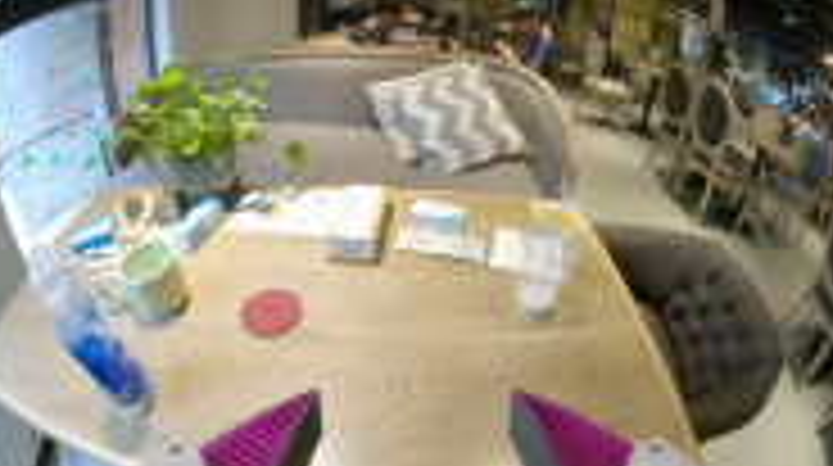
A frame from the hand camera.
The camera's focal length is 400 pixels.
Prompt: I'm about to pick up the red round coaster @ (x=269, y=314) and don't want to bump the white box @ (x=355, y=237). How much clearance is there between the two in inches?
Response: 3.6

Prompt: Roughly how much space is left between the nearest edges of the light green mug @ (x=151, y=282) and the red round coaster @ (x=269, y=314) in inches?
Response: 3.4

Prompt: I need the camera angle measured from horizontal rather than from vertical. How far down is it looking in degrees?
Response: 35

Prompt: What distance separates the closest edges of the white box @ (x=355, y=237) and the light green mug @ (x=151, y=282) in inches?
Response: 8.7

